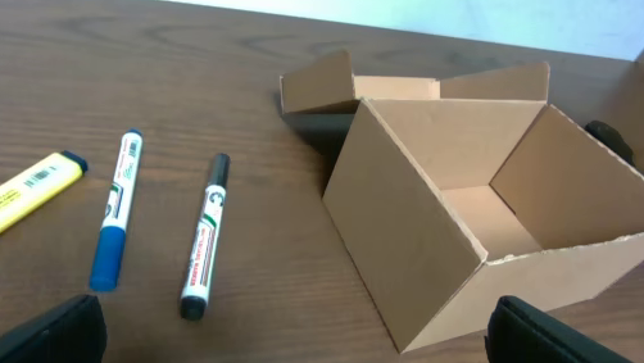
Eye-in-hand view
<question>Are the camera and point x=321, y=76 separated by more than 0.8 m?</question>
<answer>No</answer>
<question>what depth is point x=336, y=18 at
Use meters.</question>
<answer>0.64</answer>
<question>How far does point x=222, y=32 lie from the point of view of this shot? Use meters.</question>
<answer>0.52</answer>
<question>Checking: how far is point x=336, y=18 from point x=141, y=359? Use meters.</question>
<answer>0.56</answer>
<question>Give me the range from the camera to point x=420, y=126. Use meters.</question>
<answer>0.33</answer>
<question>depth from camera for point x=141, y=359
Use meters.</question>
<answer>0.22</answer>
